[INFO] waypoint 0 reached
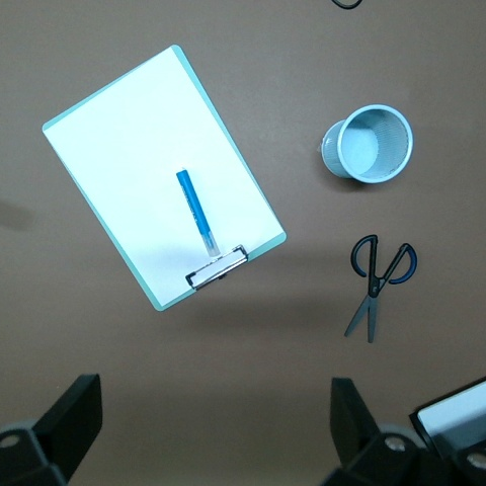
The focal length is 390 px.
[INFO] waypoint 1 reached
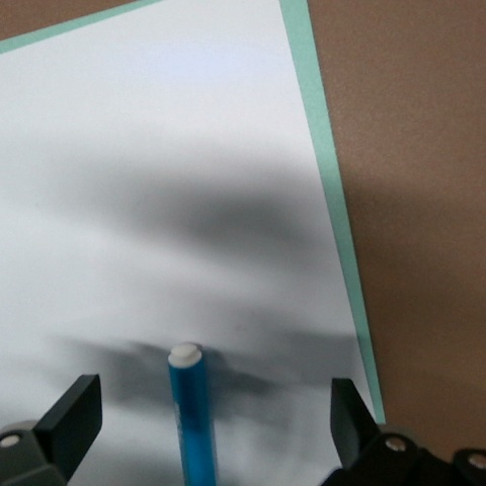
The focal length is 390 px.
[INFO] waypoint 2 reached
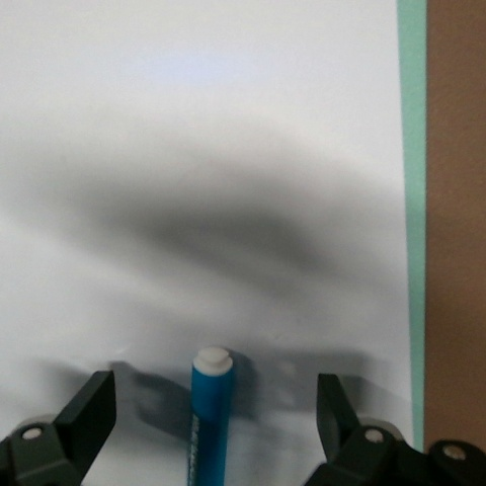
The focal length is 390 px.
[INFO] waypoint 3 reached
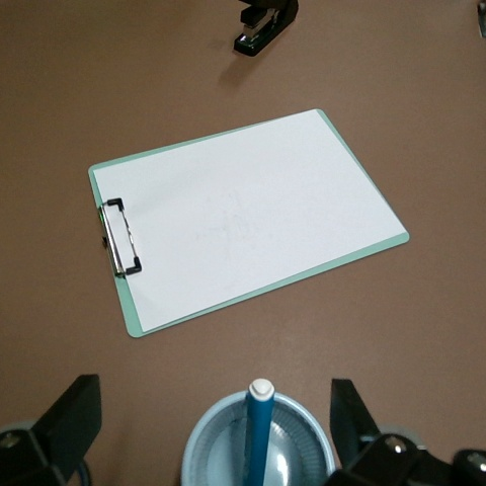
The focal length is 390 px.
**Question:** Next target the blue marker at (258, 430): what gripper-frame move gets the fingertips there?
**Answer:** Right: 1.9 cm / down: 6.2 cm / forward: 6.8 cm

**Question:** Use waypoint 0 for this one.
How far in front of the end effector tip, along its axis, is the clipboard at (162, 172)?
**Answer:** 40.5 cm

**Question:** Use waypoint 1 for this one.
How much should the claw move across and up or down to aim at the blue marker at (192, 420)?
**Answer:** Left: 1.3 cm / down: 2.3 cm

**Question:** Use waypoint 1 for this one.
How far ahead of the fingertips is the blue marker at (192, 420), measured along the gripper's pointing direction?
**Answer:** 1.4 cm

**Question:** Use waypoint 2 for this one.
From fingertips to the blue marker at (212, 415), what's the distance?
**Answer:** 1.4 cm

